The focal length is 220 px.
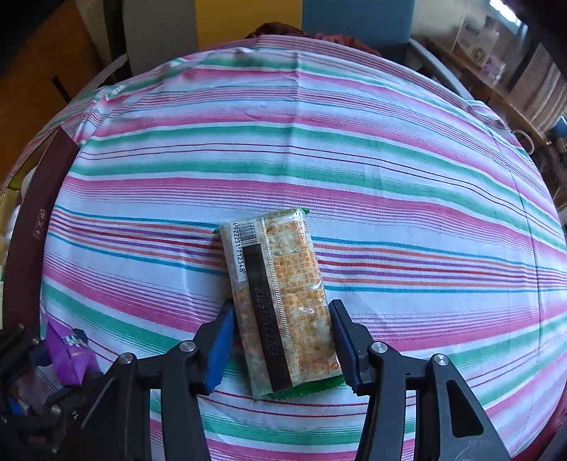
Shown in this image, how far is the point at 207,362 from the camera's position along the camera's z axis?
0.232ft

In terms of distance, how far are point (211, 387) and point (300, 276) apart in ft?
0.23

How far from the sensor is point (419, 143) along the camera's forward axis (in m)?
0.17

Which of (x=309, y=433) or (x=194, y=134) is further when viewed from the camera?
(x=194, y=134)

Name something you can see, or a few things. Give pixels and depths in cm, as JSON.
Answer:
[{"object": "cracker pack", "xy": [279, 301], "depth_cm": 10.7}, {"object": "striped tablecloth", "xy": [354, 159], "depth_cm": 16.1}]

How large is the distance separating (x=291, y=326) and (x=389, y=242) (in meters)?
0.09

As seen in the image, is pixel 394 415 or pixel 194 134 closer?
pixel 394 415

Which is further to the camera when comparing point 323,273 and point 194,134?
point 194,134

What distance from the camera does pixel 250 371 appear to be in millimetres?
100

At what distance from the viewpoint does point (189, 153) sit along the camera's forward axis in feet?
0.54

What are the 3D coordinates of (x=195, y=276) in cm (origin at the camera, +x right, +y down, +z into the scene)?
(-5.5, 1.8, 13.0)

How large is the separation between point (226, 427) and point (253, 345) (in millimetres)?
63

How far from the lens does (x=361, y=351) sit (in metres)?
0.08

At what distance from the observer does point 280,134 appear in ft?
0.56

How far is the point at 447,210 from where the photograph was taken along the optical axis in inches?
5.75

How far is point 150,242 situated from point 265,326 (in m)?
0.10

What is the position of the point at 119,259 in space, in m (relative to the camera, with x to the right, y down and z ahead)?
(-0.125, 0.008, 0.133)

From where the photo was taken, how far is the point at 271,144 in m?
0.17
